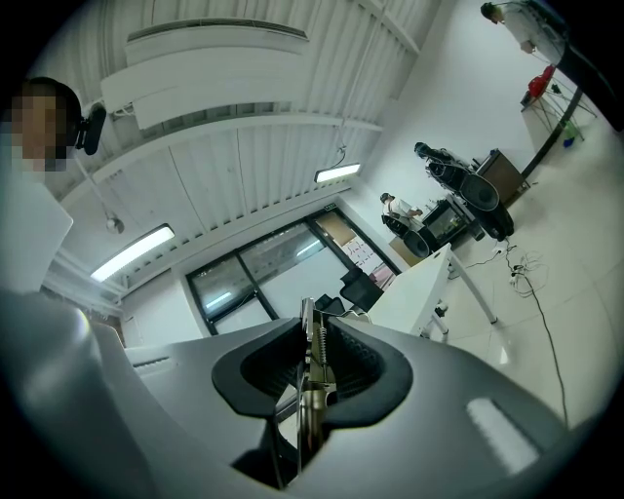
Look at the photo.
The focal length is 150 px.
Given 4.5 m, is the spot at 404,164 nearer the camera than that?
Yes.
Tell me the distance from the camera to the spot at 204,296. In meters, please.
1.96
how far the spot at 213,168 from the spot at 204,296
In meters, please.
1.89
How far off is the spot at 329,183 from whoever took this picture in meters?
3.29
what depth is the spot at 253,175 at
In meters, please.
1.90
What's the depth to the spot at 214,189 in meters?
1.63
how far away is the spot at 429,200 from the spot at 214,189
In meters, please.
3.75
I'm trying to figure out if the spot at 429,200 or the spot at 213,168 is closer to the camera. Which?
spot at 213,168
